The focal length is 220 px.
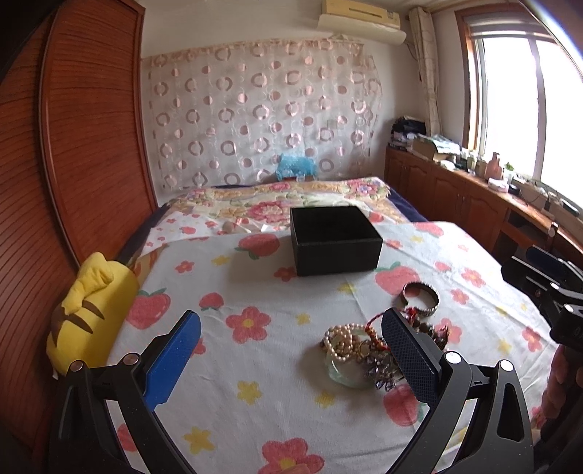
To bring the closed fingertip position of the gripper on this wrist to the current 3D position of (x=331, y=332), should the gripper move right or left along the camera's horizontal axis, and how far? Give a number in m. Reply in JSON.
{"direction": "right", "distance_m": 0.044}

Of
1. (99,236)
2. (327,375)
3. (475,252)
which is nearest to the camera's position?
(327,375)

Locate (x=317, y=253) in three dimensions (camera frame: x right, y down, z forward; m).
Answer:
(0.036, 0.007, 0.307)

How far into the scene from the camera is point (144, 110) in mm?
1516

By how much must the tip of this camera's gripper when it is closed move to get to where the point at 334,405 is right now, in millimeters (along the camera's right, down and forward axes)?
(41, 114, 40)

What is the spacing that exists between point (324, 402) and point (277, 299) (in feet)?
0.496

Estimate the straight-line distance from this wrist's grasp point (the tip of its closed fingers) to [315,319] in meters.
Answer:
0.146

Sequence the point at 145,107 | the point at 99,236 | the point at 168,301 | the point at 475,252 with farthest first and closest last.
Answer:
the point at 145,107
the point at 99,236
the point at 475,252
the point at 168,301

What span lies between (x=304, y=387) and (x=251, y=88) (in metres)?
2.164

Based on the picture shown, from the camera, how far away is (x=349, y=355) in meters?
0.211

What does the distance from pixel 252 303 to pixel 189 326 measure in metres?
0.194

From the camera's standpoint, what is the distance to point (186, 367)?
7.94 inches

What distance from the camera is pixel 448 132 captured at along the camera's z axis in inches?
60.22

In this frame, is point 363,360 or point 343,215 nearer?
point 363,360

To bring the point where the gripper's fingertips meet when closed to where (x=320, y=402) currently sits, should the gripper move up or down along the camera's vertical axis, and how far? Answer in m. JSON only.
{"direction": "down", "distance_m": 0.112}

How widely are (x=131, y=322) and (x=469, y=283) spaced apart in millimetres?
534

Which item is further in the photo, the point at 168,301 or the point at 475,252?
the point at 475,252

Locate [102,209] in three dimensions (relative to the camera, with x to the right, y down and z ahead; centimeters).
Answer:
(-79.2, -16.0, 68.4)

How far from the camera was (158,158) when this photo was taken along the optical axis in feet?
5.971

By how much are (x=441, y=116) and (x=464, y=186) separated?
0.982 m

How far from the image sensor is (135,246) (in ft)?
2.589

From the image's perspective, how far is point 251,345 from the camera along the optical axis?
0.763ft

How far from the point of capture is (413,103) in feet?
5.844

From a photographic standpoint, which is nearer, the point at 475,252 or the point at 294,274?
the point at 294,274

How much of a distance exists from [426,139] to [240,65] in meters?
1.739

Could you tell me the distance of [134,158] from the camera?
921 mm

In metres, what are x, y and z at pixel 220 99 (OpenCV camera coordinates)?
(-0.643, -1.348, 1.636)
